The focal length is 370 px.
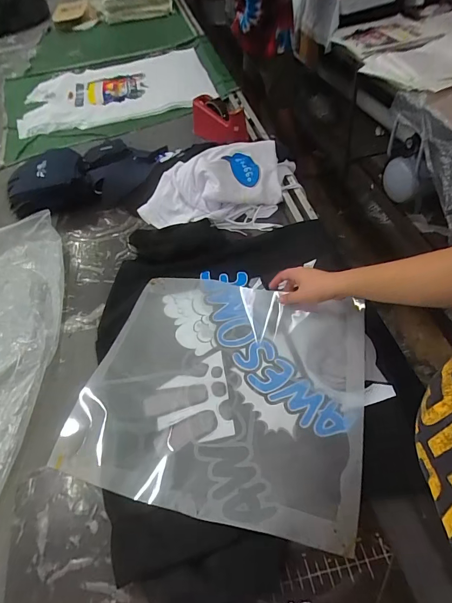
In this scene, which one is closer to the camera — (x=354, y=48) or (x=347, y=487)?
(x=347, y=487)

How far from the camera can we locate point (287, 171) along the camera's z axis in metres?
1.01

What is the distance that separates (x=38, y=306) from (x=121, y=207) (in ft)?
1.16

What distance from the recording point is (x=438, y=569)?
45.6 centimetres

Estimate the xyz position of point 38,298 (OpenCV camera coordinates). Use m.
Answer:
(-0.414, -0.007, 0.812)

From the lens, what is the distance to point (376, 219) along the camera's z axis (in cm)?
217.1

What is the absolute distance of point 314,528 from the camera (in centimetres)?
48.1

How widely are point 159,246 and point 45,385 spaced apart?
376 millimetres

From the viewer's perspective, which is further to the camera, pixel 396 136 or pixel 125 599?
pixel 396 136

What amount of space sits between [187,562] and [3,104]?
5.609 ft

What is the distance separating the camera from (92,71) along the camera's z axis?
4.575 feet

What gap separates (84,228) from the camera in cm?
96.4

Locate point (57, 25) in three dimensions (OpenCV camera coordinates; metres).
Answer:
(-0.811, -1.322, 1.770)

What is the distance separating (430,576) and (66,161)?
3.689ft

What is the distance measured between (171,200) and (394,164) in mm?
1618

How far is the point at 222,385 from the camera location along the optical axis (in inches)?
25.55

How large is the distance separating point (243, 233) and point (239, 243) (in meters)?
0.04

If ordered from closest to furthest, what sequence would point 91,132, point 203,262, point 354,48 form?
point 203,262
point 91,132
point 354,48

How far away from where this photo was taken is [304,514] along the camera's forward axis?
1.613 feet

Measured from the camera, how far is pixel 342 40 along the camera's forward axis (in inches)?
72.05

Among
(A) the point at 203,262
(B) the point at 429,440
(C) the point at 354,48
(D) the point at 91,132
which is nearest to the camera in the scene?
(B) the point at 429,440

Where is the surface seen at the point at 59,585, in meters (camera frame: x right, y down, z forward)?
(-0.224, 0.383, 0.497)

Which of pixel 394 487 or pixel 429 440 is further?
pixel 394 487
